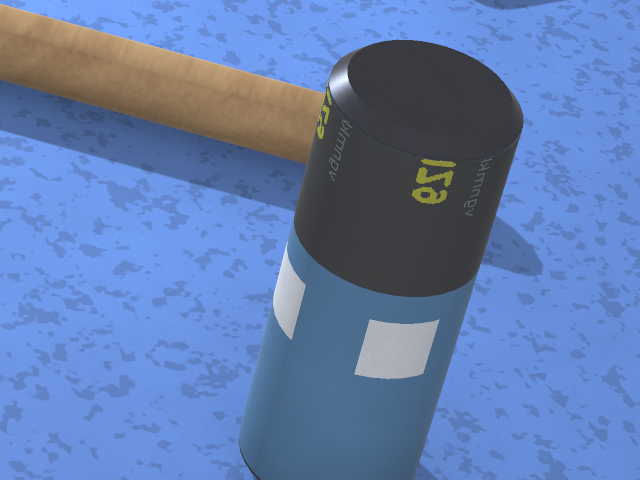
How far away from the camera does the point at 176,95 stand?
87.6 centimetres

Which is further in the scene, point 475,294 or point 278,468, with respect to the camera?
point 475,294

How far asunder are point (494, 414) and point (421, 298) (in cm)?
11.2

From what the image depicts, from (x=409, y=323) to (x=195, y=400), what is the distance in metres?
0.099

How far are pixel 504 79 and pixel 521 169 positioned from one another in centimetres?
5.7

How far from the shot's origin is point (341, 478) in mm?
739

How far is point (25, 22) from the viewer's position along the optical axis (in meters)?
0.880

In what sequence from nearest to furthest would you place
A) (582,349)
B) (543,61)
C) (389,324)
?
(389,324), (582,349), (543,61)

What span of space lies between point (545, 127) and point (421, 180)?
0.272 m

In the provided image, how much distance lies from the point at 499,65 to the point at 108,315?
0.230 metres

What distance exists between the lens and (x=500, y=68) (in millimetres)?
970

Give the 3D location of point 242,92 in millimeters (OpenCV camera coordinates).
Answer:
(-26, -49, 877)

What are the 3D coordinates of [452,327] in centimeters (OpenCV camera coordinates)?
(3.6, 2.4, 72.1)

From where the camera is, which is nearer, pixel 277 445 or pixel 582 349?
pixel 277 445

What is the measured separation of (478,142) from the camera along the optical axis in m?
0.679

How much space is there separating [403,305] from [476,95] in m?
0.060

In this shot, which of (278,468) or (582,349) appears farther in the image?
(582,349)

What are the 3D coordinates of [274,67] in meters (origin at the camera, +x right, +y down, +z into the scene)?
(-0.016, -0.062, 0.938)

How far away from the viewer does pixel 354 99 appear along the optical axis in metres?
0.682

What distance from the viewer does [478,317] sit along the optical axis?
0.844m

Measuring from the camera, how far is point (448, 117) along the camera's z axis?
683 mm

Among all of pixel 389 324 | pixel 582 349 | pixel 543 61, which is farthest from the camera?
pixel 543 61

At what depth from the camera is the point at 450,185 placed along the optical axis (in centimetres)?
68.1
